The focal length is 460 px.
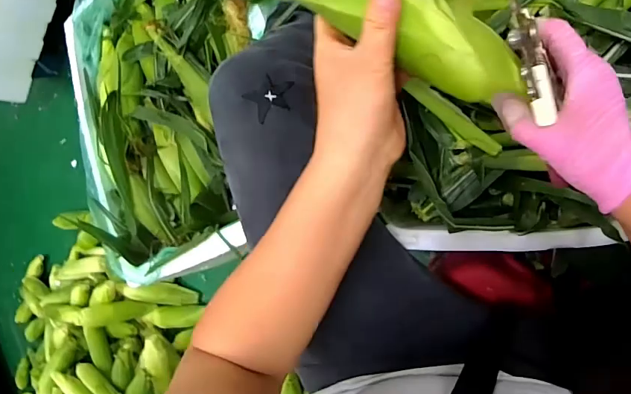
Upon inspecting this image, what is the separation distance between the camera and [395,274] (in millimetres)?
455

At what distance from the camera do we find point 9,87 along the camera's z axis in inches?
43.88

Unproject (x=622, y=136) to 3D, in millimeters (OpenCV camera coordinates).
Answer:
(210, -30, 262)

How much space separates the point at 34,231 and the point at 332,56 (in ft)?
5.404

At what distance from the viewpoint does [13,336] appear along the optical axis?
5.471ft

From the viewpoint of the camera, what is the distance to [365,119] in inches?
11.54

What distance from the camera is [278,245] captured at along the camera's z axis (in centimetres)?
34.1

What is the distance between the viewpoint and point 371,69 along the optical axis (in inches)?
11.20

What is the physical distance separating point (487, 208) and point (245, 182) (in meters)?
0.282

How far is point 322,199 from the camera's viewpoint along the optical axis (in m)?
0.316

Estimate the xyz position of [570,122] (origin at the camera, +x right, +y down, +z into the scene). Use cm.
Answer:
(16.8, -4.1, 26.6)

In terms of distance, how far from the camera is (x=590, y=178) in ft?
0.896

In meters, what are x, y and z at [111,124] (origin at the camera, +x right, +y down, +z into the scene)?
(-0.325, -0.104, 0.672)

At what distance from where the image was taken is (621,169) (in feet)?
0.871
